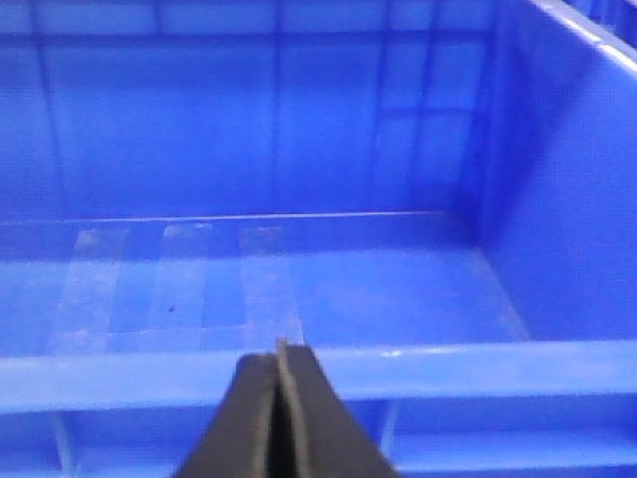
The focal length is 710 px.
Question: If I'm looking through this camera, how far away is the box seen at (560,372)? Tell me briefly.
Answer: Looks like 15.2 cm.

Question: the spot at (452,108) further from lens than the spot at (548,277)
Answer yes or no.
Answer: yes

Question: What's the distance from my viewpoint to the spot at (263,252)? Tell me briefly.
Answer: It's about 43.8 cm away.

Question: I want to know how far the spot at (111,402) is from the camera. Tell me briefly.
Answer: Roughly 14.1 cm from the viewpoint.

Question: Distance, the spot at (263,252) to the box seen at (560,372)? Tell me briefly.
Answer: Best guess: 29.8 cm.

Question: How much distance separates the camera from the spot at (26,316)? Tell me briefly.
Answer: The camera is 38.2 cm from the spot at (26,316).

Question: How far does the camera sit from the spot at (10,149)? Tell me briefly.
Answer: The depth is 42.4 cm.

